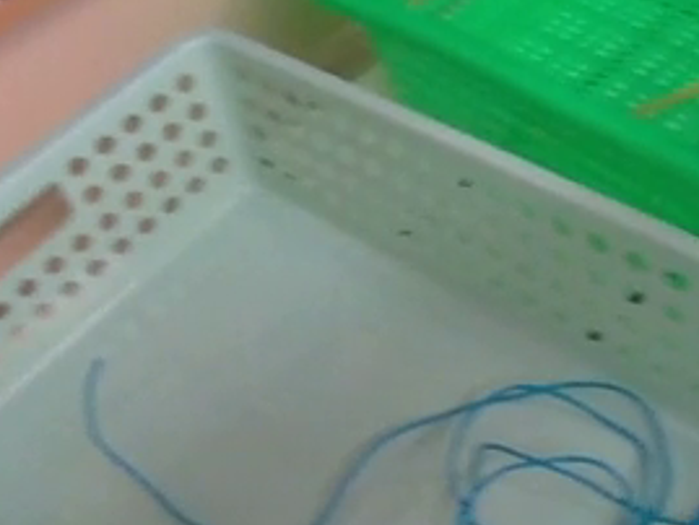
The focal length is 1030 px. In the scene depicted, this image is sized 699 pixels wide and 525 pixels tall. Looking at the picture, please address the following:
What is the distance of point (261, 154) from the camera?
1.552 feet

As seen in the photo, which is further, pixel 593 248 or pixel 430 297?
pixel 430 297

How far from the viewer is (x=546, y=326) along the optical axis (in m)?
0.392

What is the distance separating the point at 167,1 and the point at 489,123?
0.176 metres

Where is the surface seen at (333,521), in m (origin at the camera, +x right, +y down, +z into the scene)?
(-0.006, 0.093, 0.362)

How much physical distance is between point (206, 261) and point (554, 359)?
0.536 feet

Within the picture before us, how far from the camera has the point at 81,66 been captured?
0.470 m

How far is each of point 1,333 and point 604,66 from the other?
301mm

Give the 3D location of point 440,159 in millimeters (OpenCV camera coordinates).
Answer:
(33, -36, 376)

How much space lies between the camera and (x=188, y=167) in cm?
46.2

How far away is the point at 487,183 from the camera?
36.5 cm

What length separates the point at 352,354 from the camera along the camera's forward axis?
1.351 ft

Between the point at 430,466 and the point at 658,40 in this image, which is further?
the point at 658,40

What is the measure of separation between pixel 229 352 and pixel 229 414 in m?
0.032

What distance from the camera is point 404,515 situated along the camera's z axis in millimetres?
358

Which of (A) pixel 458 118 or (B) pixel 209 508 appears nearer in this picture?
(B) pixel 209 508

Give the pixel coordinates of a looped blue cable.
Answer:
(508,521)

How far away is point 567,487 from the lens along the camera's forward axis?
354 mm
